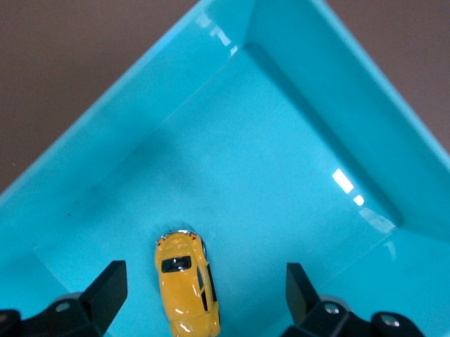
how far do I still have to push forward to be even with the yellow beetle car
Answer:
6.7 centimetres
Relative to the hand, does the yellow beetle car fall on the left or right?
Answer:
left
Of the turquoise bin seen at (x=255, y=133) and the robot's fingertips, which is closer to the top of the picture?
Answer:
the turquoise bin seen at (x=255, y=133)
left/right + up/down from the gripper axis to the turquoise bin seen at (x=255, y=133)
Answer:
right: 3.8 centimetres, up: 8.3 centimetres
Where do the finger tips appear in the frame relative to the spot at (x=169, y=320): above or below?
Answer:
above
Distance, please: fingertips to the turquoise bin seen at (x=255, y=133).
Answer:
13.1 centimetres
